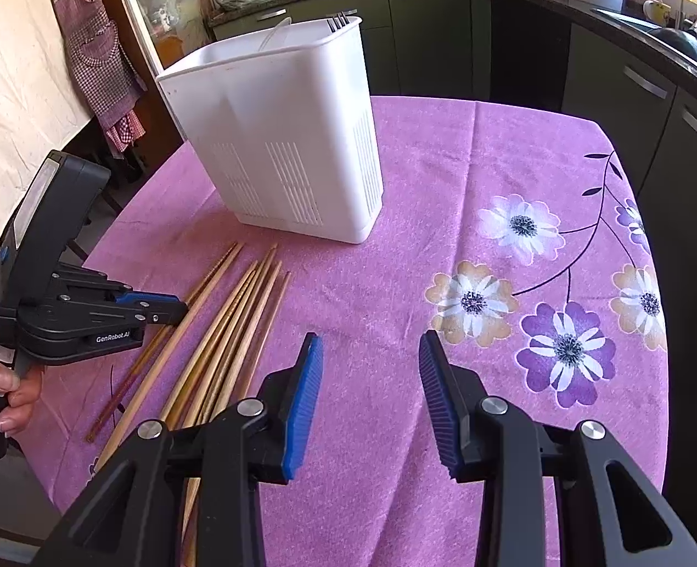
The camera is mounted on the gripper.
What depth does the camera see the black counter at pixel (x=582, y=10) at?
18.0 inches
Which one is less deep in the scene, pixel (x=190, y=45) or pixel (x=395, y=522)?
pixel (x=395, y=522)
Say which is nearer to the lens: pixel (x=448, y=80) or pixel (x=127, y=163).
pixel (x=448, y=80)
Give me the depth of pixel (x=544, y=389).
6.7 inches
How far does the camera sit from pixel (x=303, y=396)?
3.5 inches
